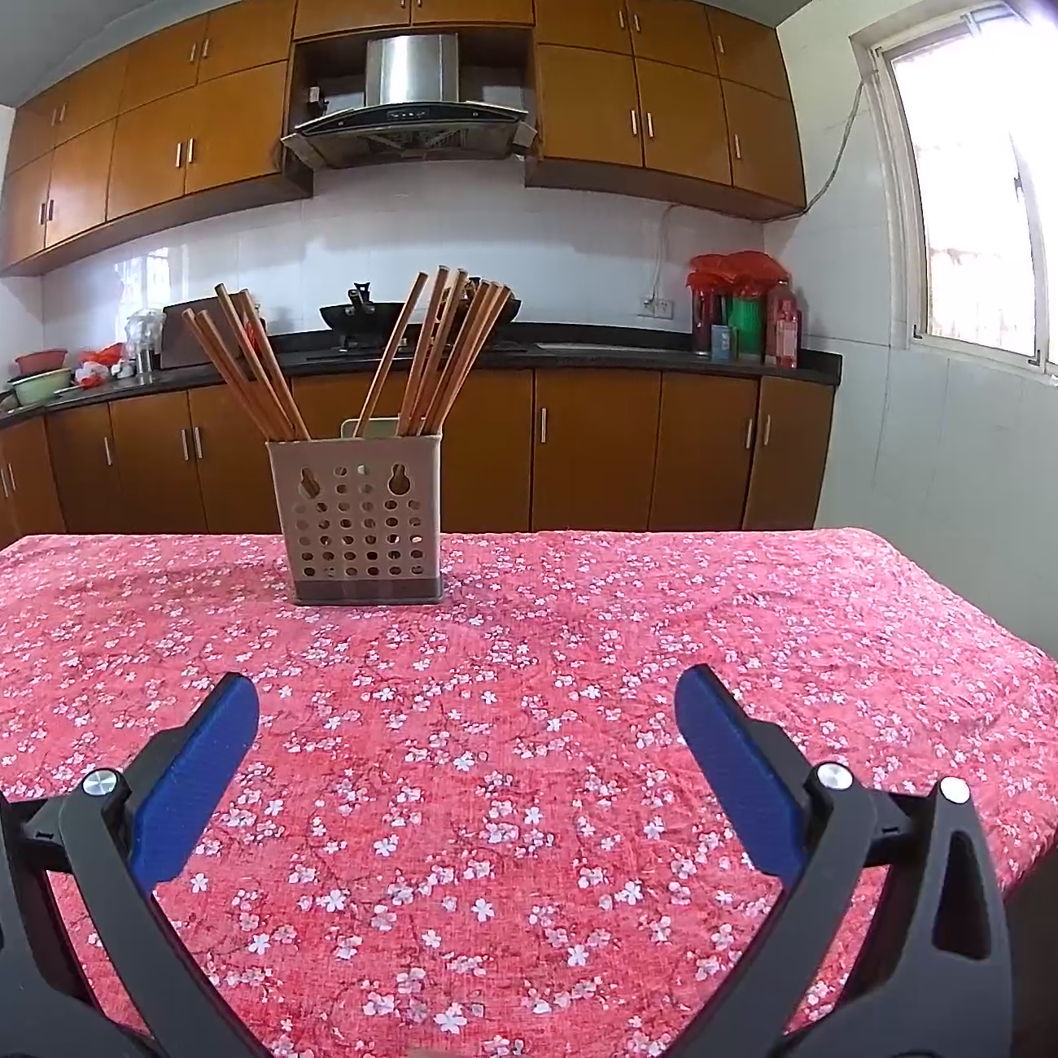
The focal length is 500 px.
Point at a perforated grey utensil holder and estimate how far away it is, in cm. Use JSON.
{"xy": [357, 504], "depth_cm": 38.2}
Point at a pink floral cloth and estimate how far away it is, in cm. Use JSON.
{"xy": [466, 839], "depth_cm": 20.9}
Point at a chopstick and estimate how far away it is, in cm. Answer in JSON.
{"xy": [430, 328], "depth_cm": 30.4}
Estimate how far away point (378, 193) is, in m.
1.730
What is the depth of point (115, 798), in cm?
5.9
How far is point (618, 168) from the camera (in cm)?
141.2
